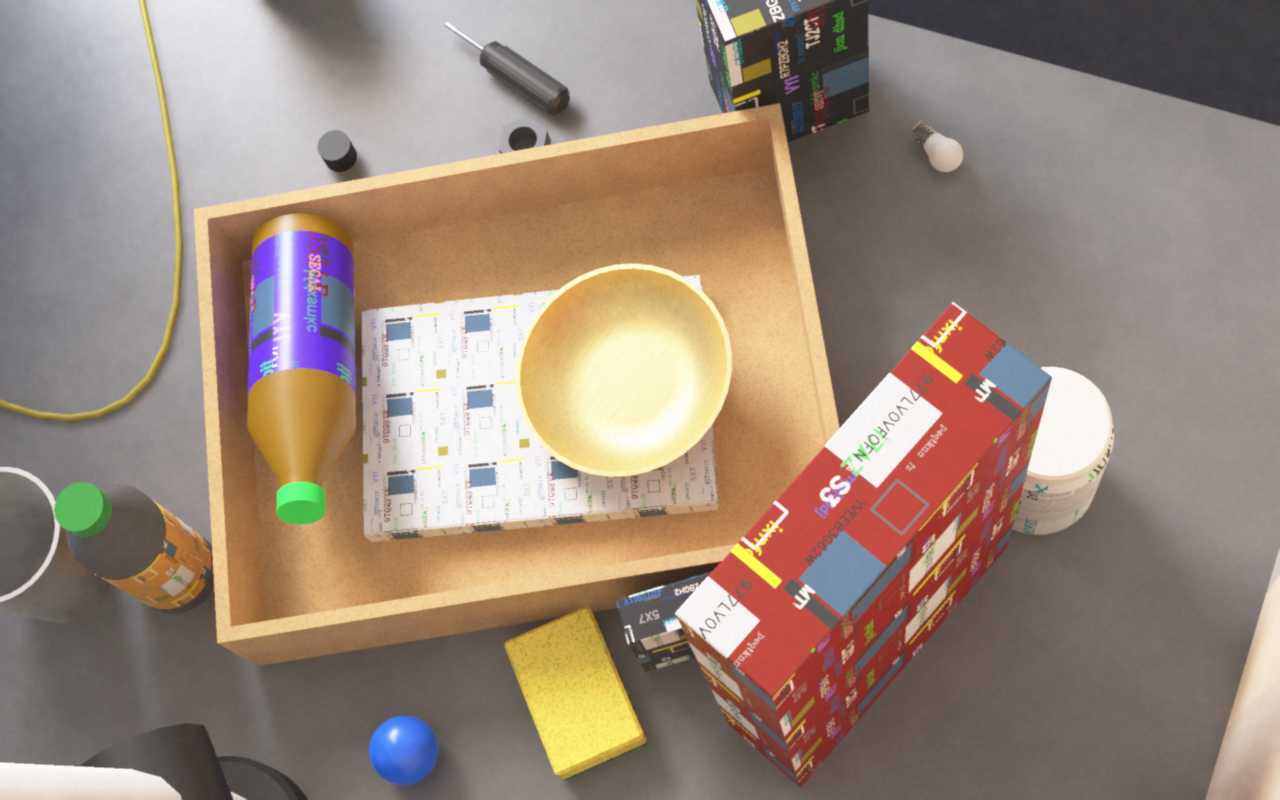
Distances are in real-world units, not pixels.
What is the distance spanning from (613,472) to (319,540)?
211mm

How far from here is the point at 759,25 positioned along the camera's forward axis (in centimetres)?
111.6

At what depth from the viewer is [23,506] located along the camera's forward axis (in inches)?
46.52

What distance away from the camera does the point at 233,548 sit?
3.782ft

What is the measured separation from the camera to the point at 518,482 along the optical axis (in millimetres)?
1185

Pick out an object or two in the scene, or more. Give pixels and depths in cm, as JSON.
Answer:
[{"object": "bottle", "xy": [302, 356], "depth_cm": 115.2}, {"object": "cup", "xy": [29, 549], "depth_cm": 122.2}]

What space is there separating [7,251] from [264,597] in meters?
0.338

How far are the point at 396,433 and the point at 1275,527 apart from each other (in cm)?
56.9

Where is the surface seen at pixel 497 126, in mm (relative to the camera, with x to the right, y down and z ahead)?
(-102, -196, 1299)

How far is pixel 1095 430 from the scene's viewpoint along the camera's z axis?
1.049 meters

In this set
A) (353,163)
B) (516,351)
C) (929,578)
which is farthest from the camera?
(353,163)

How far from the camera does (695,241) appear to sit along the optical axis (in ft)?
4.090

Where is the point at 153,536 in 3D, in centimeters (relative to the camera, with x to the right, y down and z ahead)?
(-29.7, 8.3, 110.6)

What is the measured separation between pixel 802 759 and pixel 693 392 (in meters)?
0.259

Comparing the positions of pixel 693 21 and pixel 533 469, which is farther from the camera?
pixel 693 21

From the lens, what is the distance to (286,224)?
1213 mm

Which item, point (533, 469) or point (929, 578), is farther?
point (533, 469)

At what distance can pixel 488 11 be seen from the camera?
1331 millimetres
